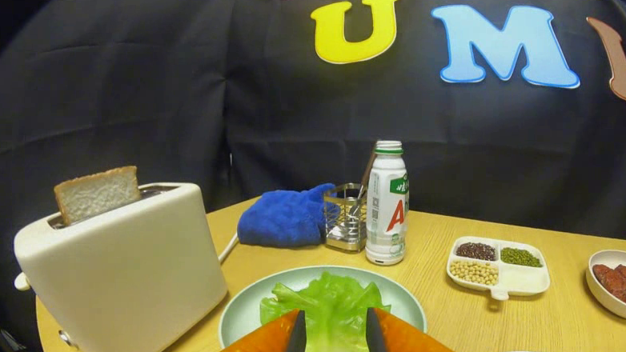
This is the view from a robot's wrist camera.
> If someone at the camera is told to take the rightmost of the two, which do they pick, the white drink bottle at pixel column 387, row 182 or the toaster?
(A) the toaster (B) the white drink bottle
(B)
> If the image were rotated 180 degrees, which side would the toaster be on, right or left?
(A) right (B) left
(A)
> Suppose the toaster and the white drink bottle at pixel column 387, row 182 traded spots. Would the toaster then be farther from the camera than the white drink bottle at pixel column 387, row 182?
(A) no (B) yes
(B)
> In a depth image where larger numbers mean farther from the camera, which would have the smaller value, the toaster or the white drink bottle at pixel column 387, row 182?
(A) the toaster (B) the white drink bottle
(A)
